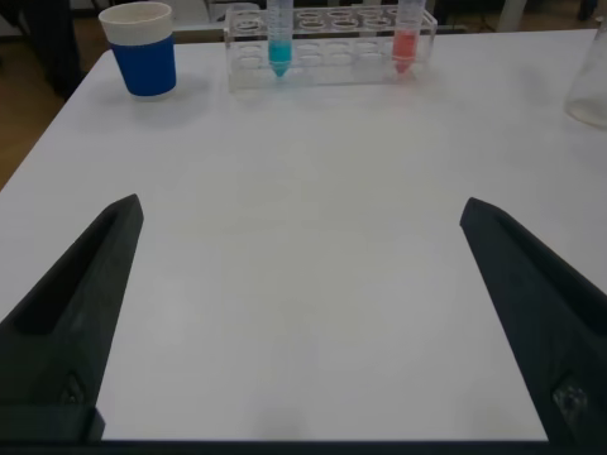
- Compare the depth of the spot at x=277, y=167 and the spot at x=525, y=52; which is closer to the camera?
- Looks like the spot at x=277, y=167.
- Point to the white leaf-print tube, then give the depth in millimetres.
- I don't see the white leaf-print tube anywhere in the frame.
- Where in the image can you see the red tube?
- x=406, y=37
